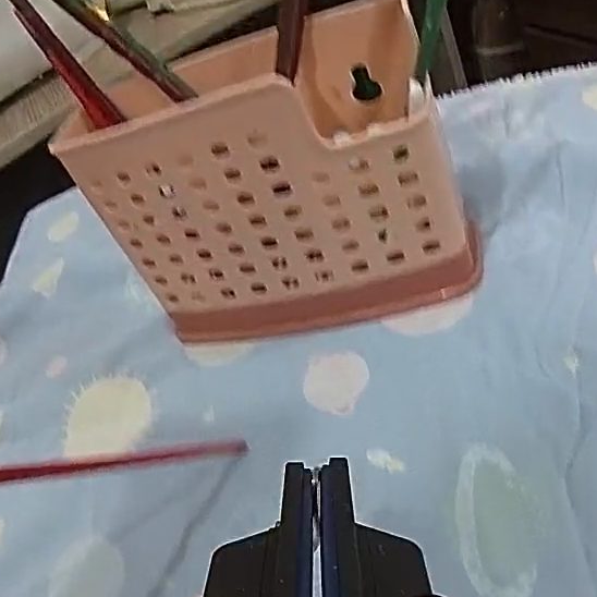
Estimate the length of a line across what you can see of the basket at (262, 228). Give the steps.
Physical span: about 16.2 cm
Edge pixels: (220, 46), (305, 331)
Apparent span = sqrt((305 - 220)^2 + (331 - 46)^2) = 297 px
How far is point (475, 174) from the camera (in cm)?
39.2
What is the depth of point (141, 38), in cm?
74.3
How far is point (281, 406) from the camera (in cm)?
34.3
